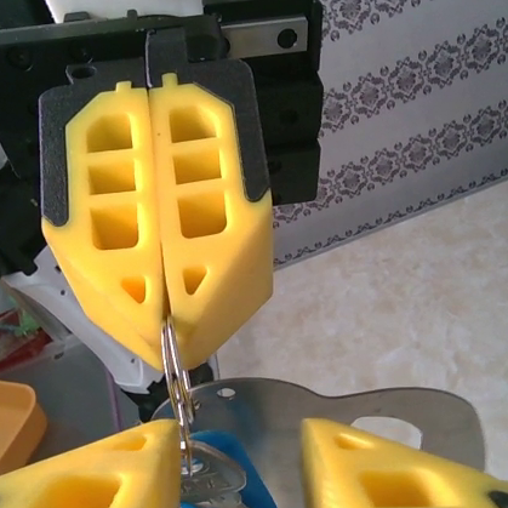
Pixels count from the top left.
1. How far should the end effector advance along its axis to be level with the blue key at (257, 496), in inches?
0.4 in
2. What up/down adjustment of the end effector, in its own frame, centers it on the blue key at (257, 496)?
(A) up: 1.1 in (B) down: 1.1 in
(B) down: 1.1 in
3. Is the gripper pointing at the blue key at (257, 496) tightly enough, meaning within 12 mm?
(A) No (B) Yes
(A) No
